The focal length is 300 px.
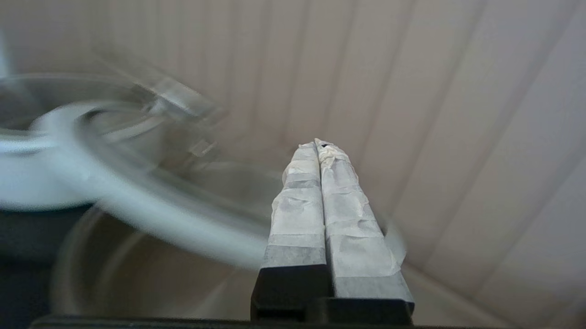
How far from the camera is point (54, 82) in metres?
0.600

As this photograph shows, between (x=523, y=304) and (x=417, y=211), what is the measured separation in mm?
173

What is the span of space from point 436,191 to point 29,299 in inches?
20.28

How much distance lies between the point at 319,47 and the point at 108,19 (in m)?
0.646

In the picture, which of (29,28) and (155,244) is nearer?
(155,244)

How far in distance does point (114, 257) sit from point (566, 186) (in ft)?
1.719

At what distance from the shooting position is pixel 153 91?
635mm

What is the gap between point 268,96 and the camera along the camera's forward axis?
1.719ft

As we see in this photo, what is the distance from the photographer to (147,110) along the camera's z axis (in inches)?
21.62

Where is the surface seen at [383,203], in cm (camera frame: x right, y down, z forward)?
(14.0, 5.9, 45.3)

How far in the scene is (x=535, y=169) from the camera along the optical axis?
0.323 m

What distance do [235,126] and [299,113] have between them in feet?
0.545

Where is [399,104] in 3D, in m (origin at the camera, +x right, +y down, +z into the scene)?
(0.143, -0.083, 0.392)

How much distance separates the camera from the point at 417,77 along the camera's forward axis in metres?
0.368

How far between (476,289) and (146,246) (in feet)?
1.513

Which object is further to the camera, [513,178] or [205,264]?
[205,264]

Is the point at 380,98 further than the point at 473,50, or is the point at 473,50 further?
the point at 380,98

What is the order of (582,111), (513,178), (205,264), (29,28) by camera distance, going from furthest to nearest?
(29,28) → (205,264) → (513,178) → (582,111)

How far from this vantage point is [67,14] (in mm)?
776

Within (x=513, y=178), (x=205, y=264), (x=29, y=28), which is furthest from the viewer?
(x=29, y=28)

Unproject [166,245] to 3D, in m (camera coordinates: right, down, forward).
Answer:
(-0.176, 0.111, 0.406)

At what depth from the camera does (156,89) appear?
643 mm

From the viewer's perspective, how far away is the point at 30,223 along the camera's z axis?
0.427 m
